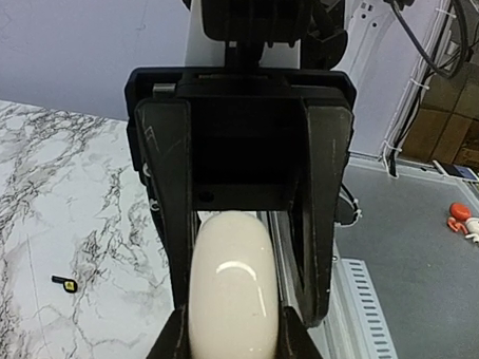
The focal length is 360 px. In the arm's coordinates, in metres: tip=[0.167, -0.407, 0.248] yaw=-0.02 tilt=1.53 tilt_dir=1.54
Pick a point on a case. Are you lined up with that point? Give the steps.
Case: at (234, 312)
Spot straight below the gripper: (233, 323)
Error right in the picture ≈ -0.004 m
Error up in the picture ≈ -0.009 m (as if seen from straight overhead; perspective puts the point's pixel above the landing spot)
Picture right, in the arm's axes = (cos(yaw), sin(yaw)) = (cos(-0.02), sin(-0.02)) = (1.000, -0.020)
Picture up, in the arm's axes = (-sin(yaw), cos(yaw)) = (0.020, 1.000)
Move = error right · picture right + error up · picture up = -0.004 · (1.000, -0.020) + (-0.009) · (0.020, 1.000) = (-0.004, -0.009) m
Goal = tip + move = (0.167, -0.407) + (-0.004, -0.009) = (0.163, -0.416) m
Distance to move = √((-0.004)² + (-0.009)²) = 0.010 m
Lined up (within 0.02 m)? 0.010 < 0.02, so yes
